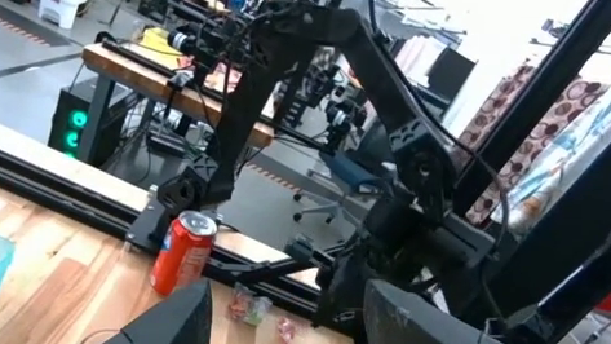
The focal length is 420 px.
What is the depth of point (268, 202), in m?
3.365
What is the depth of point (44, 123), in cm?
279.7
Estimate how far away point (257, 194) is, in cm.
339.9
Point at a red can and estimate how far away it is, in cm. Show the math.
Pixel: (181, 252)
Endpoints: (163, 246), (205, 263)
Span in the image = √((205 − 163)² + (263 − 246)²) = 45 px
Real span ≈ 6.3 cm
Depth = focal length × real span ÷ span in the image = 420 × 6.3 ÷ 45 = 58.8 cm
